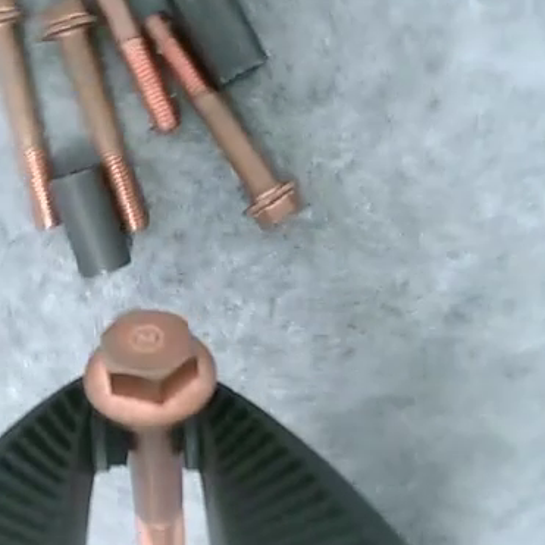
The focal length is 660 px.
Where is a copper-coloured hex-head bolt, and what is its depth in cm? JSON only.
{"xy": [150, 376], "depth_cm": 11.1}
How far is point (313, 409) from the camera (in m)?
0.233
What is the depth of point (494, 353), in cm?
22.2
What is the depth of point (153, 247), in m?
0.226
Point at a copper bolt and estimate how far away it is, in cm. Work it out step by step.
Pixel: (65, 22)
Opposite edges: (58, 3), (143, 200)
Size in pixels = √((143 - 58)² + (200 - 3)²) = 215 px
Physical size ≈ 6.4 cm
Distance from the camera = focal length × physical size / size in pixels = 660 × 6.4 / 215 = 19.6 cm
